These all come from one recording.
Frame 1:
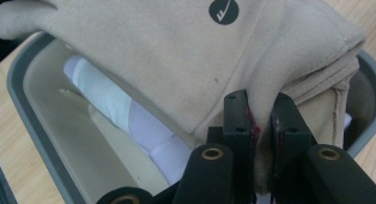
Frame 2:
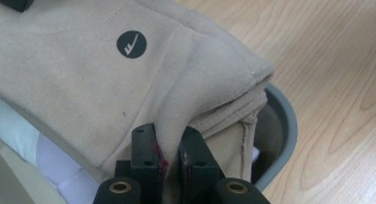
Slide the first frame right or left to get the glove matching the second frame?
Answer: left
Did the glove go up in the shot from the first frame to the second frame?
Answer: no
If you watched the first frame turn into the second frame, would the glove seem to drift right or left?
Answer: left
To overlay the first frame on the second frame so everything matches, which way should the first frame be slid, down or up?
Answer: down
